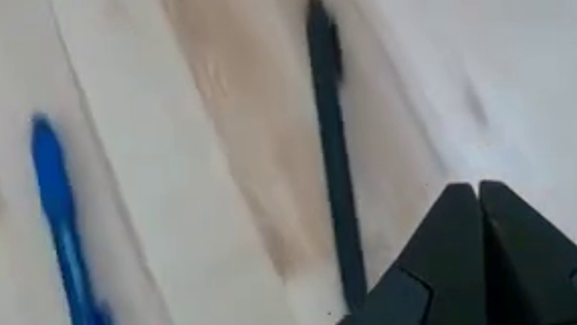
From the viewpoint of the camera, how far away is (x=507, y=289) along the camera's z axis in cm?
7.9

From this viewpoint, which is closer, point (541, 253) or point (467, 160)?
point (541, 253)

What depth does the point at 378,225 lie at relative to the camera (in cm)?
26.2

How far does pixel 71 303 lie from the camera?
0.888 feet

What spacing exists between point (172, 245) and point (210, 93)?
64 millimetres

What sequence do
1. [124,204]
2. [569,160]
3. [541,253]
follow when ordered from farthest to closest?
1. [124,204]
2. [569,160]
3. [541,253]

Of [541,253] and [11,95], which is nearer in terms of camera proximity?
[541,253]

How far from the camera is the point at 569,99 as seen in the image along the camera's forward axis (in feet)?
0.851

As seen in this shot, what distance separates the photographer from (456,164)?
0.262 meters

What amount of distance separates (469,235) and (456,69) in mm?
202

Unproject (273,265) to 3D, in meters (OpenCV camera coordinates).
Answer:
(-0.005, 0.040, 0.266)

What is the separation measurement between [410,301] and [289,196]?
0.674 ft

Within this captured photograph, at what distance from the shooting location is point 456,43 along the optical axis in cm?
27.2

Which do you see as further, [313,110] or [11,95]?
[11,95]

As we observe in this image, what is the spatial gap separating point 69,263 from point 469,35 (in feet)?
0.607

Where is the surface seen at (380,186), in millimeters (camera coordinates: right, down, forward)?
(38, 10, 265)

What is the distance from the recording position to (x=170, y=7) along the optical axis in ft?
0.976

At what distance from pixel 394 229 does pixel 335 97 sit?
0.192 ft

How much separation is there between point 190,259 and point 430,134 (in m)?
0.108

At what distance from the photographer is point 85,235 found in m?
0.282

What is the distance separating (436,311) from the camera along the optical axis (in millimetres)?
63

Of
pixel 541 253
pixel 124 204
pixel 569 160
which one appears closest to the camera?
pixel 541 253

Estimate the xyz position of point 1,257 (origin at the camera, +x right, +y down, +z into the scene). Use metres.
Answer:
(-0.111, 0.036, 0.285)
